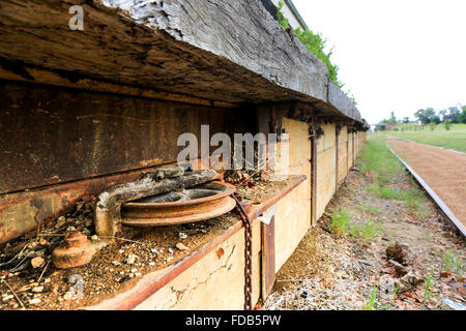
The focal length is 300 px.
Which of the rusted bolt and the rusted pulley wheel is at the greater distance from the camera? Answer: the rusted pulley wheel
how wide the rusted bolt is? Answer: around 3.0 inches
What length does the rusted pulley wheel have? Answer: around 10.1 inches
